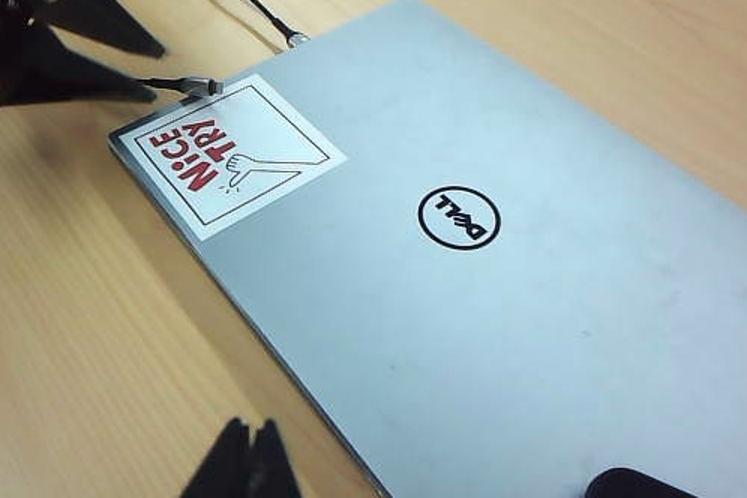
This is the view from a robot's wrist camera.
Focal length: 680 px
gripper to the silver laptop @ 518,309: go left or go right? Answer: right
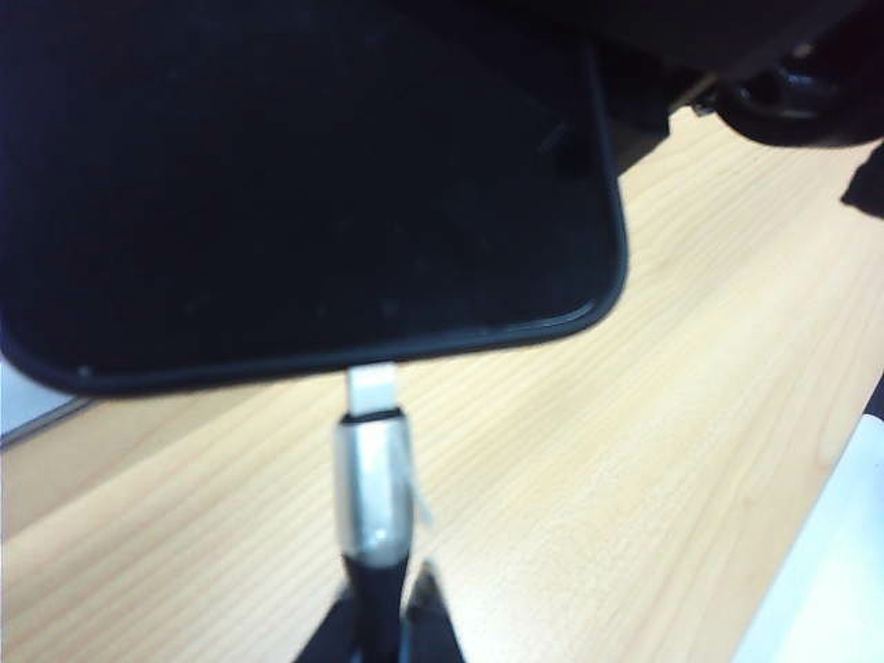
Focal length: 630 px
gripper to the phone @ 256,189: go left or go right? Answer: left
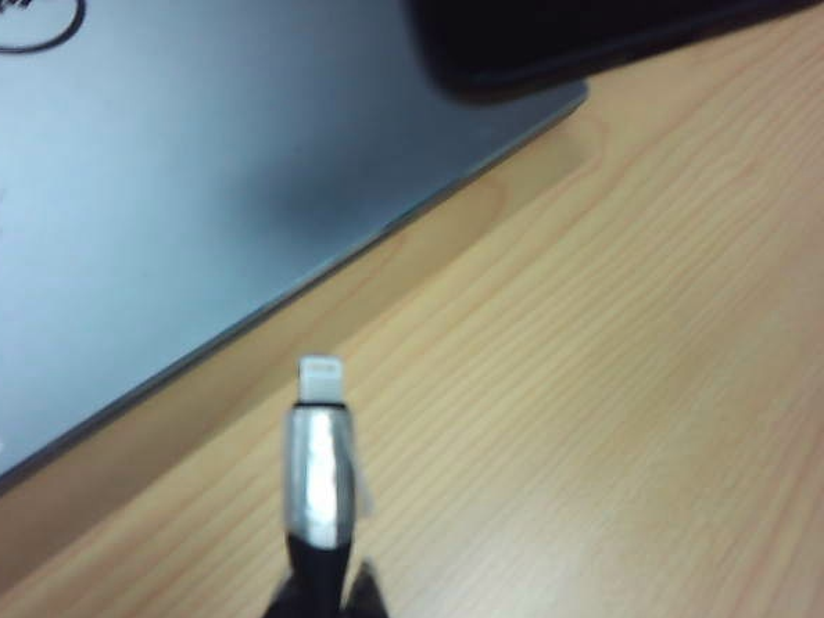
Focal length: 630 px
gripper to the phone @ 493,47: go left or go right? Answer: right
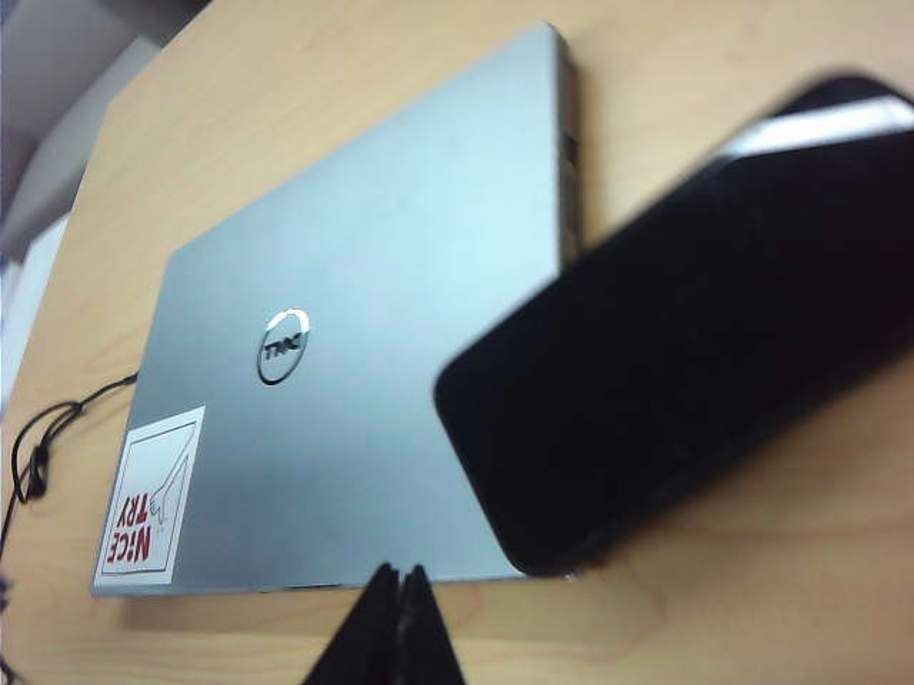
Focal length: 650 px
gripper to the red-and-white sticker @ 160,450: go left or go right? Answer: left
